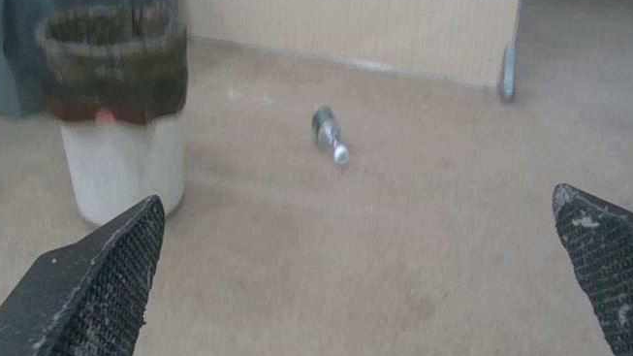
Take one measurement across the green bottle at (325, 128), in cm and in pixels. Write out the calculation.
Physical size ≈ 13.1 cm
Edges: (317, 109), (340, 164)
Apparent size = √((340 − 317)² + (164 − 109)²) = 60 px
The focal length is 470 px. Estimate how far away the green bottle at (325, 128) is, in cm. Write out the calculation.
Distance = focal length × physical size / apparent size = 470 × 13.1 / 60 = 102.6 cm
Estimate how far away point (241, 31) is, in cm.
164.3
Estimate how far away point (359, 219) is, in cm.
86.0
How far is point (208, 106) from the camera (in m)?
1.179
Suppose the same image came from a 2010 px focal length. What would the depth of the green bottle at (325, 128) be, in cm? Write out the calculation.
Distance = focal length × physical size / apparent size = 2010 × 13.1 / 60 = 438.9 cm
